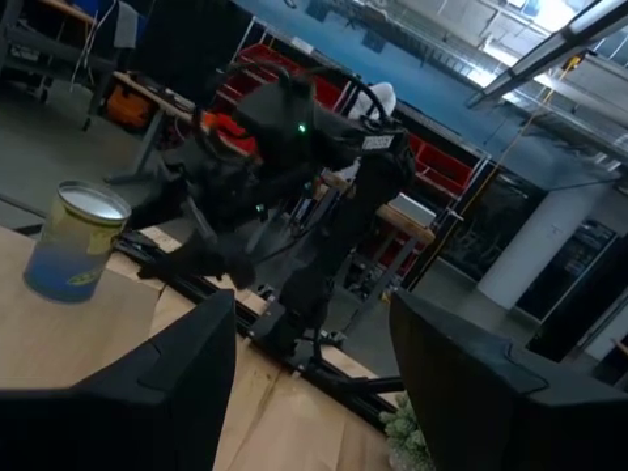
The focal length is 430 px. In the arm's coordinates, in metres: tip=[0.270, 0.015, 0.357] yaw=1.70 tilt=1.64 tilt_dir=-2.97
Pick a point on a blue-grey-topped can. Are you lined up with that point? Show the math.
Blue-grey-topped can: pixel (88, 216)
Where the gripper would land if lowered vertically: below the picture
Error right in the picture ≈ -0.137 m
Error up in the picture ≈ 0.267 m
Picture right, in the arm's axes = (cos(yaw), sin(yaw)) = (cos(1.70), sin(1.70)) = (-0.129, 0.992)
Picture up, in the arm's axes = (-sin(yaw), cos(yaw)) = (-0.992, -0.129)
Move = error right · picture right + error up · picture up = -0.137 · (-0.129, 0.992) + 0.267 · (-0.992, -0.129) = (-0.247, -0.170) m
Goal = tip + move = (0.270, 0.015) + (-0.247, -0.170) = (0.023, -0.155) m
Distance to move = √((-0.247)² + (-0.170)²) = 0.300 m
Lined up (within 0.02 m)? 0.300 ≥ 0.02, so no
